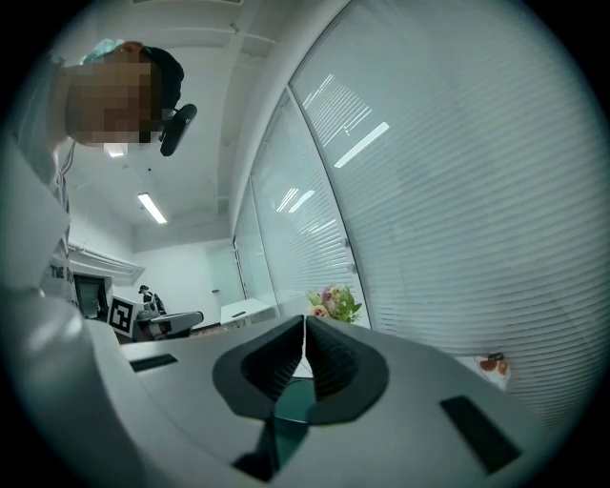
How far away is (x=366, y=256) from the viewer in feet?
1.694

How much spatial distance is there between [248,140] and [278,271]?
176.4 cm

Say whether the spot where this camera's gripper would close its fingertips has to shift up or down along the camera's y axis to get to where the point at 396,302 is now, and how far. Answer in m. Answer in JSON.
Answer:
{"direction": "down", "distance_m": 0.148}

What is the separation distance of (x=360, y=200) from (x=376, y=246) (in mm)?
177

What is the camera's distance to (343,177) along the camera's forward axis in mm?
544

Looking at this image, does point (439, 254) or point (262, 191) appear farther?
point (262, 191)

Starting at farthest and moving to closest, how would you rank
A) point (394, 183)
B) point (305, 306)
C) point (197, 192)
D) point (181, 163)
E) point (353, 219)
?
point (197, 192), point (181, 163), point (305, 306), point (353, 219), point (394, 183)

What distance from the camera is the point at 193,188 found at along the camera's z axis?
9.221 ft

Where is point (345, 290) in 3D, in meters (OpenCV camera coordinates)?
(0.097, 0.113, 0.340)

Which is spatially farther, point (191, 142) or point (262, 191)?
point (191, 142)

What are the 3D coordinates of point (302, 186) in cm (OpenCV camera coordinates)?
(-2.1, -33.3, 78.4)

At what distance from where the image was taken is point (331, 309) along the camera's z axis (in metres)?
0.361

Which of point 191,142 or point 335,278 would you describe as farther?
point 191,142

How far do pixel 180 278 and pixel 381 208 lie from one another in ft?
15.838

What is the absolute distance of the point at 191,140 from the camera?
170.7 centimetres

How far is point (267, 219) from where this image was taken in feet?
4.350

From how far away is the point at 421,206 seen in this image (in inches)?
13.08

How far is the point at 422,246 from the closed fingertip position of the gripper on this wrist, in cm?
42.0

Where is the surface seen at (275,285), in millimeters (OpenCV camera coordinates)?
(-305, 409, 1393)

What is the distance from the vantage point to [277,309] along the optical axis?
1.458 m

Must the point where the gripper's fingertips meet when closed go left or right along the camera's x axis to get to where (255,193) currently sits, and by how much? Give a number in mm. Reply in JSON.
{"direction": "left", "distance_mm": 573}

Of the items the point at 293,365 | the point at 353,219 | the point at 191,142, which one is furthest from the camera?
the point at 191,142

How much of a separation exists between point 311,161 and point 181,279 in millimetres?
4576

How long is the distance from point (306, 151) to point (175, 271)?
464.2 cm

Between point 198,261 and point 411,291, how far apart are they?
4.787m

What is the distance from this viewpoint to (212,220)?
164.19 inches

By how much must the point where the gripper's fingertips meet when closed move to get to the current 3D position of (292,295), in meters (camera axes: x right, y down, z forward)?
(-0.107, 0.358, 1.003)
